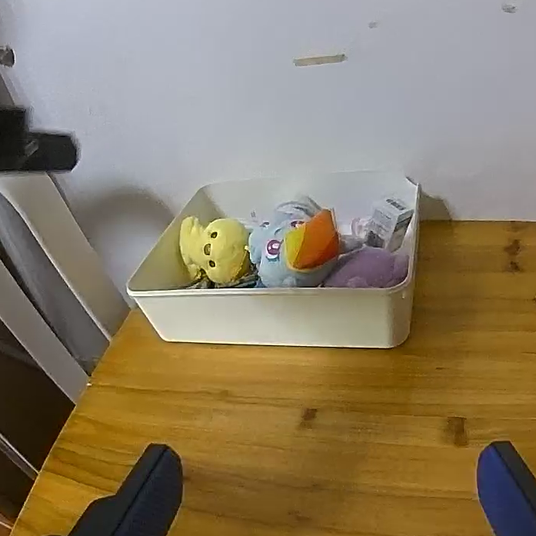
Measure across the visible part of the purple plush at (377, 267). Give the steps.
True size ≈ 6.8 cm
Opposite edges: (337, 267), (407, 267)
Size in pixels = 407 - 337 = 70 px
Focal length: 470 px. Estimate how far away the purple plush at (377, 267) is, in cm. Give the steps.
Distance = focal length · true size / size in pixels = 470 · 6.8 / 70 = 45.7 cm
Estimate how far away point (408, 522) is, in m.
0.324
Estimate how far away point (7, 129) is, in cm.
13.5
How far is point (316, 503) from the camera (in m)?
0.350
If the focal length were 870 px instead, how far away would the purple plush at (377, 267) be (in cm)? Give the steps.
Distance = focal length · true size / size in pixels = 870 · 6.8 / 70 = 84.5 cm
